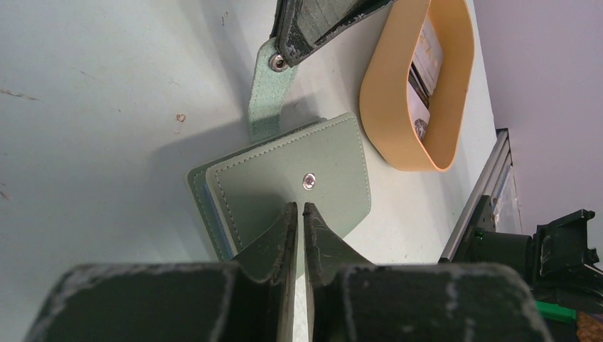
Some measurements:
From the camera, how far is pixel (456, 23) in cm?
30.9 centimeters
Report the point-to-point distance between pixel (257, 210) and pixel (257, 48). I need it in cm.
9.2 centimeters
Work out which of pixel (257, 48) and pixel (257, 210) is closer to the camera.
Pixel (257, 210)
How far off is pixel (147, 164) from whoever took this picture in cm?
12.7 centimeters
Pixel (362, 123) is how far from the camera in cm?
23.5 centimeters
